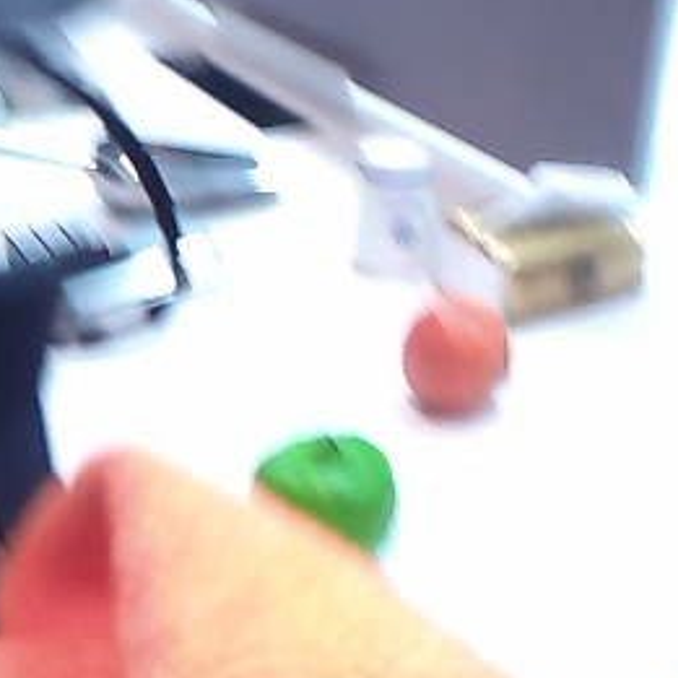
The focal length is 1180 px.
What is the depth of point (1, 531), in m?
0.177
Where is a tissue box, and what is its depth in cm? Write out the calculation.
Location: (575, 261)
Endpoints: (545, 314), (549, 220)
Span in the image = √((549 − 545)² + (314 − 220)²) = 94 px
Physical span ≈ 6.9 cm
Distance = focal length × physical span / span in the image = 1180 × 6.9 / 94 = 86.6 cm
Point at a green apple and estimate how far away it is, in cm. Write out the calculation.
Location: (333, 476)
Endpoints: (287, 447), (393, 512)
Span in the image = √((393 − 287)² + (512 − 447)²) = 124 px
Physical span ≈ 6.2 cm
Distance = focal length × physical span / span in the image = 1180 × 6.2 / 124 = 59.0 cm
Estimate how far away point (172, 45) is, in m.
1.513
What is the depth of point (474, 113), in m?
1.130
